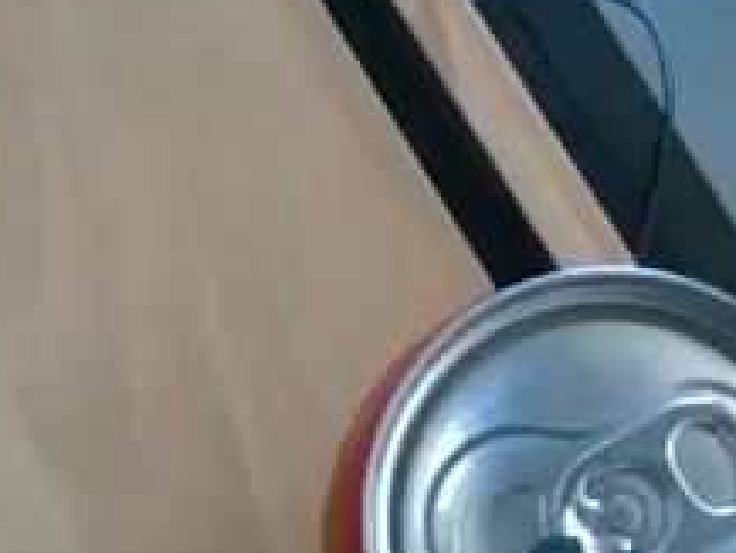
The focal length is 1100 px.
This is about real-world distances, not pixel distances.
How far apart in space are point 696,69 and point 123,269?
1175mm

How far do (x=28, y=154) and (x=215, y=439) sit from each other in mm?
81

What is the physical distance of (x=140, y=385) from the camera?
248 mm

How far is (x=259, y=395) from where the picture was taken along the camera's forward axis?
0.806 feet

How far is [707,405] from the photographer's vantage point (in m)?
0.13

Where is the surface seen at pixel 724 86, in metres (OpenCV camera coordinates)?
(0.429, -0.227, 1.303)

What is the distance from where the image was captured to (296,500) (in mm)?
236

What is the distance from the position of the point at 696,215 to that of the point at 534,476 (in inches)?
24.45

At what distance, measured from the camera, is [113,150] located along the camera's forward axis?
0.27 meters

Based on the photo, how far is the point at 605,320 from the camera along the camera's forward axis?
0.440 feet

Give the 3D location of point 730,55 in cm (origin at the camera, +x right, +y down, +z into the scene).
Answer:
(44.1, -26.6, 131.8)

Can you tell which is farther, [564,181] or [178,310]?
[564,181]

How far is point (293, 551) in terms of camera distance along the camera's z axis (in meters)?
0.23

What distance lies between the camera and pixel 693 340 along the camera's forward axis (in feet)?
0.44

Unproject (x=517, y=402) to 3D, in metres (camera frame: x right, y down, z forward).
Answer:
(0.018, 0.015, 0.130)

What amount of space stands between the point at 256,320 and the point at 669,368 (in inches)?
5.31

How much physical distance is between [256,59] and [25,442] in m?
0.10

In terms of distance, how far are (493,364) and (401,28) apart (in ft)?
0.64

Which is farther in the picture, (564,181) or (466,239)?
(564,181)

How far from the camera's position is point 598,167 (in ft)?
2.37
